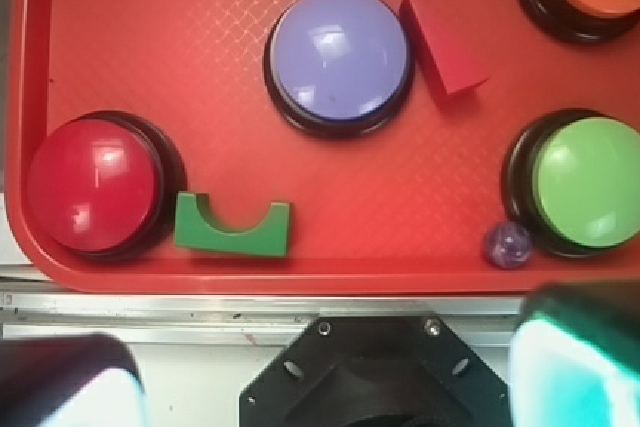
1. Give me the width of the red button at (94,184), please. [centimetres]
7.0
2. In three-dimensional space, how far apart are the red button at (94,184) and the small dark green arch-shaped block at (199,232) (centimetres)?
5.9
